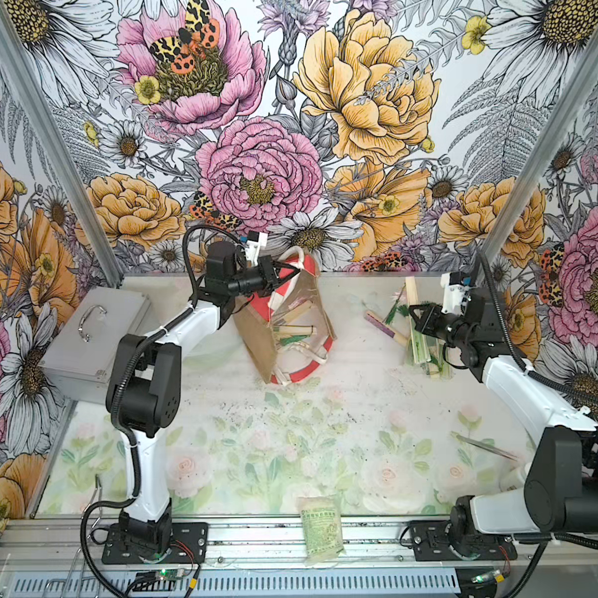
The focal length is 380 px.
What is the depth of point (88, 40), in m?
0.777
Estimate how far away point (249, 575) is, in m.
0.720
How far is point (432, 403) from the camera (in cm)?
95.3
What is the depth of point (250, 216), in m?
1.105
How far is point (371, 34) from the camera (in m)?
0.778
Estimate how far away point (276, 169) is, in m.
0.995
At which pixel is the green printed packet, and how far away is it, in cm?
(322, 515), 76.3 cm
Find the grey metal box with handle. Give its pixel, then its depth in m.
(78, 361), 0.859 m
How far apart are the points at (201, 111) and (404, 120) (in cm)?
48.2
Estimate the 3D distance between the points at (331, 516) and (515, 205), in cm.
93.4
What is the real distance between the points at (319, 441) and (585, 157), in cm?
87.1
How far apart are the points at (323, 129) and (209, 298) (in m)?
0.511
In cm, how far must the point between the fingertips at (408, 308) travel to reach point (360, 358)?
22.5
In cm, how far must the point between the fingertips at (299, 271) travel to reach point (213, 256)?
22.6
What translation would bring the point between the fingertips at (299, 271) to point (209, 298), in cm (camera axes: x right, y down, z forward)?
-18.6, 6.6, -13.2
